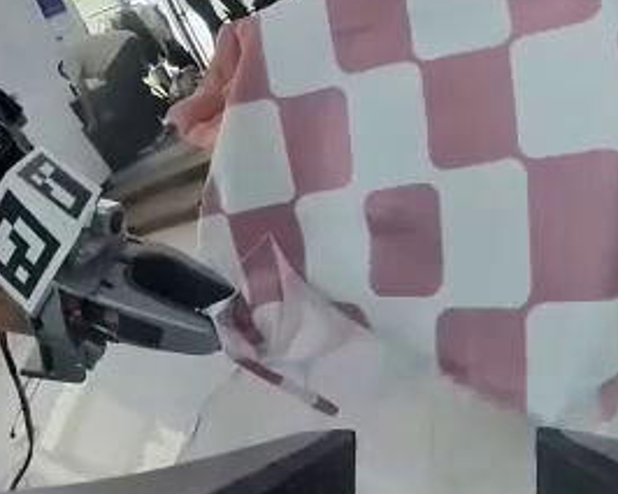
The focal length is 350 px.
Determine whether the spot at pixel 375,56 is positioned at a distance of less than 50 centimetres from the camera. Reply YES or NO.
YES
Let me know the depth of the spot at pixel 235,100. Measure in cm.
33.5 centimetres
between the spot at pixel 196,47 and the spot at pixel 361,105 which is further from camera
the spot at pixel 196,47
